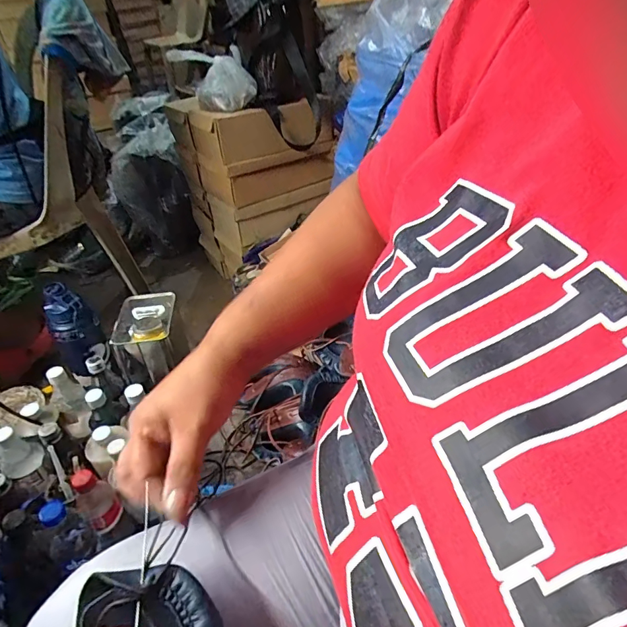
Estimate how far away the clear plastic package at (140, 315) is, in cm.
87.3
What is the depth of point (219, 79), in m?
0.99
